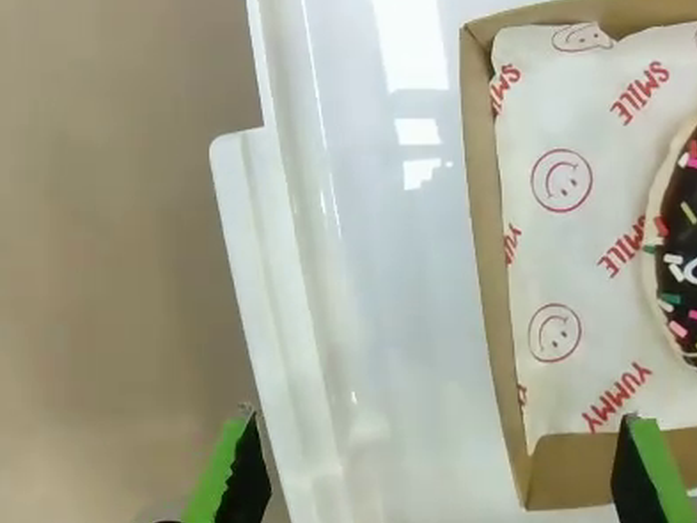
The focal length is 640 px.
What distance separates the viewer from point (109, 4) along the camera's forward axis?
190mm

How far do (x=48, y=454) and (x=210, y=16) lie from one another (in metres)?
0.181

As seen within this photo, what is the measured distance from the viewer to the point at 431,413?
7.81 inches

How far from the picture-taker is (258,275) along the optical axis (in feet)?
0.567

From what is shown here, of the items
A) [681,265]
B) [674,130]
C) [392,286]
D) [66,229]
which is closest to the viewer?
[681,265]

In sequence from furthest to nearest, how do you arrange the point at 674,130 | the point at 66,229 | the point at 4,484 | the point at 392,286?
the point at 4,484
the point at 66,229
the point at 392,286
the point at 674,130

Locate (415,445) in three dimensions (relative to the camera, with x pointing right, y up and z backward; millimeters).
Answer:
(21, -60, -202)

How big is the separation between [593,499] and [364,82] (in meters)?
0.143

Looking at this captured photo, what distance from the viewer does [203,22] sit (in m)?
0.187

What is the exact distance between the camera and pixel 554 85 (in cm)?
16.4

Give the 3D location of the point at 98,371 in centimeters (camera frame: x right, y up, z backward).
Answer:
(-9.2, -4.0, -22.3)

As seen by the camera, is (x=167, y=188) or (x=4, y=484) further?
(x=4, y=484)

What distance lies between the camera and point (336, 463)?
7.53 inches

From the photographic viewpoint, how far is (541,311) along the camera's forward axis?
7.16 inches

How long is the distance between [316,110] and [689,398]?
142 mm

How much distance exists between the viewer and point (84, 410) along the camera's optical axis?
0.228 meters

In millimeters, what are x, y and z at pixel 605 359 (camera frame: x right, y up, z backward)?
(77, -30, -182)

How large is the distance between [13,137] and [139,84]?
0.056 m

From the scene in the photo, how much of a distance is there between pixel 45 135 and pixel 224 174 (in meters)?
0.084

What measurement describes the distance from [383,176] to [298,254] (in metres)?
0.033

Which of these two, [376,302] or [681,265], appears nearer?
[681,265]

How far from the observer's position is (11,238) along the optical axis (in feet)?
0.709

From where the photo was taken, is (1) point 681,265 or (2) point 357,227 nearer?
(1) point 681,265
